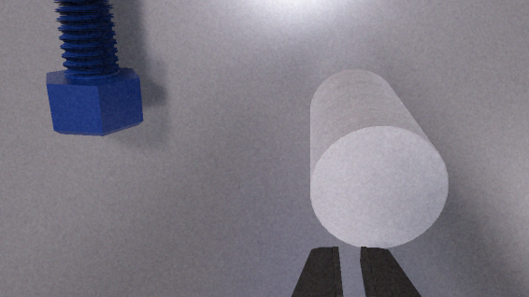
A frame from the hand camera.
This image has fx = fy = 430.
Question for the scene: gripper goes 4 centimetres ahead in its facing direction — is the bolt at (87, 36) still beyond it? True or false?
True
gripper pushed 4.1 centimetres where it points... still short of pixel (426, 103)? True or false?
True
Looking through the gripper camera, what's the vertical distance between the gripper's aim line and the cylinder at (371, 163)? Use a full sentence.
In the gripper's own frame, the cylinder at (371, 163)'s up/down displacement from the approach line is 2.0 centimetres up.
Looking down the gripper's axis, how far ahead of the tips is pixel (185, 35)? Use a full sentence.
Looking down the gripper's axis, the fingertips are behind pixel (185, 35) by 8.4 centimetres.
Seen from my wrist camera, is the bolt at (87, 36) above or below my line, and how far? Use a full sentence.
The up/down offset of the bolt at (87, 36) from the tool axis, in the gripper frame, is 4.5 centimetres up.
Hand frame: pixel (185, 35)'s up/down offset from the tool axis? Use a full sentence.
In the gripper's own frame, pixel (185, 35)'s up/down displacement from the approach line is 4.2 centimetres up.
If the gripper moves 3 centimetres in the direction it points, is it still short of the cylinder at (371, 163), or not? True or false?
False
